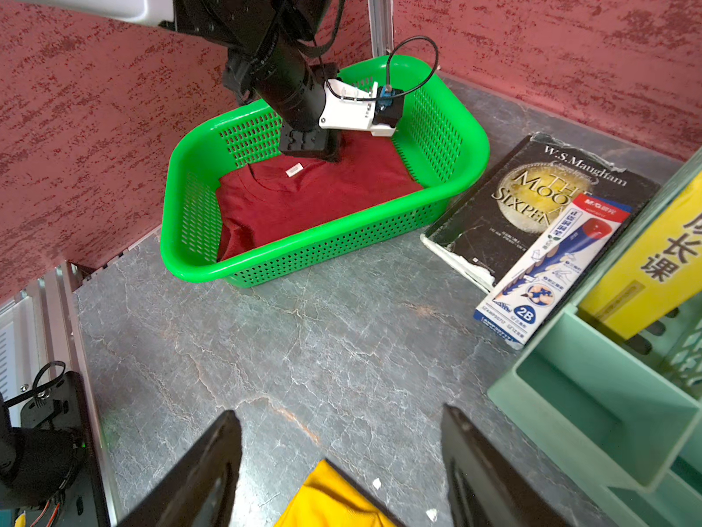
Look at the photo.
> what is distance of the surface at (371, 297) to the camera
[A] 0.54 metres
[B] 0.36 metres
B
> Which is nearer in depth, the surface at (241, 239) or the surface at (393, 346)?
[A] the surface at (241, 239)
[B] the surface at (393, 346)
B
> What's the range from the camera to the surface at (55, 247)?
[A] 0.21 metres
[B] 0.31 metres
[C] 0.46 metres
C
> Work out how far the surface at (406, 297) is from the camera's viewpoint.
[A] 0.35 metres
[B] 0.56 metres
A
> Distance, the surface at (241, 239) to the surface at (371, 297)?
[A] 0.12 metres
[B] 0.19 metres
B
> Estimate how far from the lens the surface at (319, 290) is.
[A] 0.66 metres
[B] 0.37 metres
B
> how far away is the surface at (114, 437) from the camera in this shot
[A] 0.32 metres
[B] 0.16 metres
A
